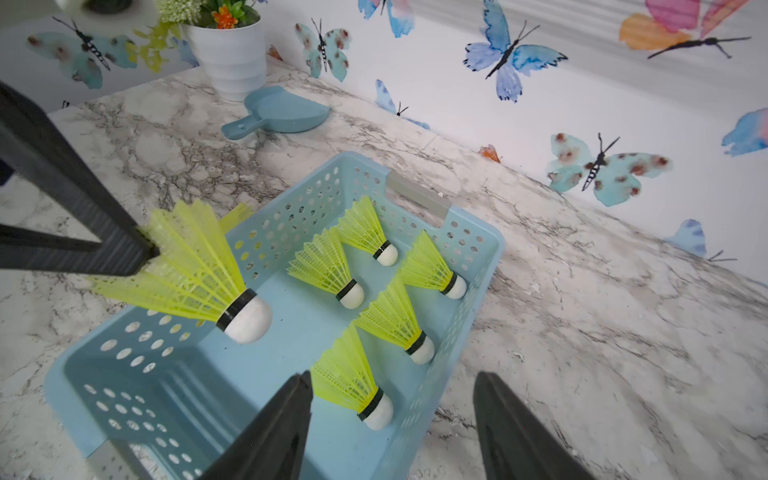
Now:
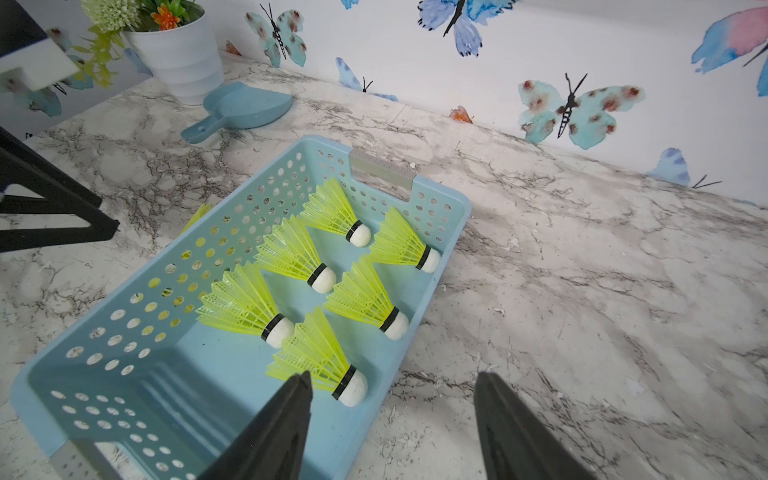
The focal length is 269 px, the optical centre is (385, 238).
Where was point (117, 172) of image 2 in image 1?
[151, 155]
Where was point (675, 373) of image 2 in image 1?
[689, 447]
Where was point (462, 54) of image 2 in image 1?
[501, 98]
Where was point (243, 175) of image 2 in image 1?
[275, 178]
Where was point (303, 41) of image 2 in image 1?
[347, 58]
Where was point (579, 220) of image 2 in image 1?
[599, 275]
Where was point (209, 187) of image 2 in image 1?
[241, 185]
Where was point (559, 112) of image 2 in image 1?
[587, 167]
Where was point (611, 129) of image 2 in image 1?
[636, 192]
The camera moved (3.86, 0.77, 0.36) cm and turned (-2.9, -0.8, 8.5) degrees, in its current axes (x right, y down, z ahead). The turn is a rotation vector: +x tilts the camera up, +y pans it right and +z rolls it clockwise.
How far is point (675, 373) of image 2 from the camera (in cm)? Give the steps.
Same point in image 1: (689, 447)
Lens distortion: small, but non-square pixels can throw off triangulation
Depth ~ 25.1 cm
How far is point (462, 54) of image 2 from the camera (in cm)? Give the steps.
Same point in image 1: (501, 98)
Lens distortion: small, but non-square pixels can throw off triangulation
Depth ~ 41.7 cm
